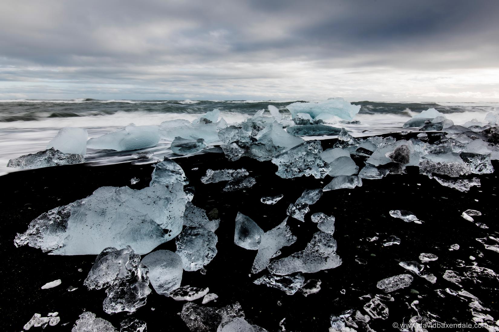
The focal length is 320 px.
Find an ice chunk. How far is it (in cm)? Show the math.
Location: (109, 221)
Edge pixels: (14, 241), (184, 208)
Apparent span = √((184 − 14)² + (241 − 208)²) = 173 px
Real span ≈ 120.0 cm
Depth = focal length × real span / apparent span = 320 × 120.0 / 173 = 222.0 cm
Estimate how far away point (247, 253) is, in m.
2.121
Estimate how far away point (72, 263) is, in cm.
199.7
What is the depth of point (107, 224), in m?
2.141
